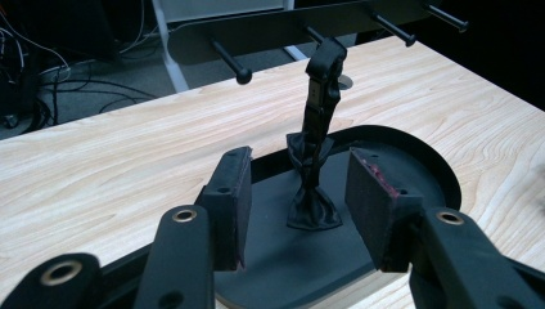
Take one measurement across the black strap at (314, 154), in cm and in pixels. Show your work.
Actual span ≈ 15.6 cm
Edges: (312, 230), (318, 34)
Apparent span = sqrt((318 - 312)^2 + (230 - 34)^2) = 196 px
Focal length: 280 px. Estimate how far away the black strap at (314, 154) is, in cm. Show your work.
Depth = focal length * actual span / apparent span = 280 * 15.6 / 196 = 22.3 cm
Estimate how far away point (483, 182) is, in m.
0.343
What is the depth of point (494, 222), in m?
0.306
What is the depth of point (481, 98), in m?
0.460
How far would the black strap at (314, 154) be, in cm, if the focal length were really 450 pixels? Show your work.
Depth = focal length * actual span / apparent span = 450 * 15.6 / 196 = 35.8 cm
